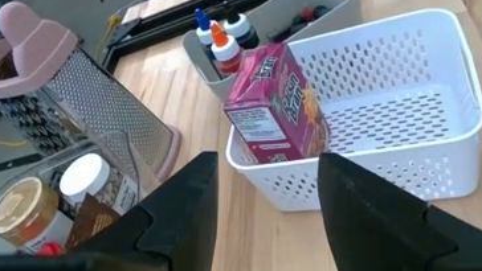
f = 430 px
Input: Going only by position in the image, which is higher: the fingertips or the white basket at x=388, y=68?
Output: the white basket at x=388, y=68
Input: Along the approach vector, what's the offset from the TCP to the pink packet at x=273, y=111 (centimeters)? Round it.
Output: 21 cm
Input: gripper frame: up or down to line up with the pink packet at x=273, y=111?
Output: down
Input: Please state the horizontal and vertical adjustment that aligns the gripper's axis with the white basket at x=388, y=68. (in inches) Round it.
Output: 6 in to the right and 2 in down
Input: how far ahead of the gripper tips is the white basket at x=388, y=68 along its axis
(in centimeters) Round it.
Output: 31 cm
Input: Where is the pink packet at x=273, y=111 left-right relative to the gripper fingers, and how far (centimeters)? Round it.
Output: 2 cm to the right
